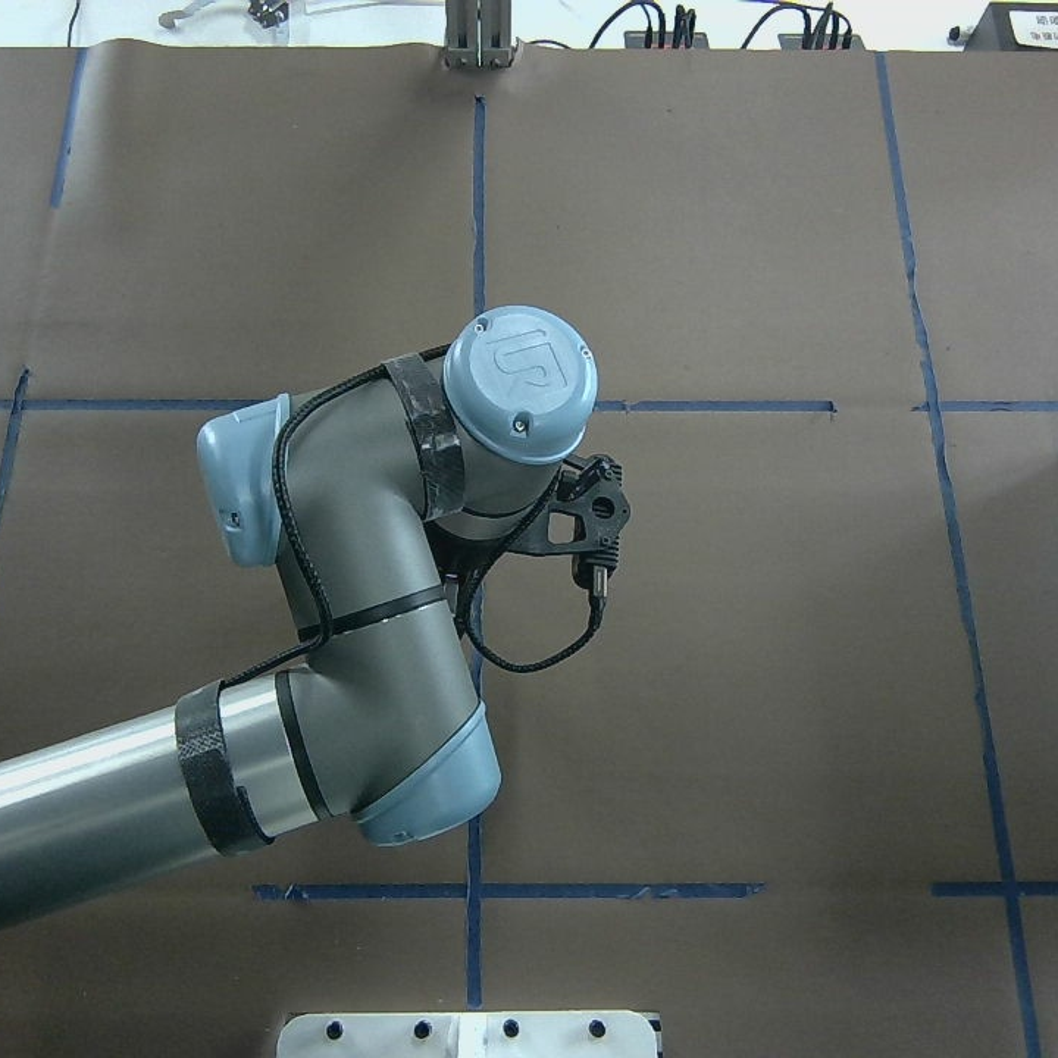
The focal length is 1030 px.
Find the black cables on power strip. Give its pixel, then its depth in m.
(835, 33), 1.129 m
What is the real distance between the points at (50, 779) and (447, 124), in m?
0.757
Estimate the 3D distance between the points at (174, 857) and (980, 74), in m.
1.040
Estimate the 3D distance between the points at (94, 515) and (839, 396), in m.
0.647
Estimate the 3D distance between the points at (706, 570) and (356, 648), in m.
0.440
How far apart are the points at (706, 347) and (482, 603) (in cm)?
31.3
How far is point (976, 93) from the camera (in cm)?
102.5
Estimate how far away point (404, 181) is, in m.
0.981
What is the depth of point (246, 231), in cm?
96.4
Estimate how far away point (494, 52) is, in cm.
100.8
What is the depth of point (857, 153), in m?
0.996
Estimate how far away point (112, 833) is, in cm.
45.9
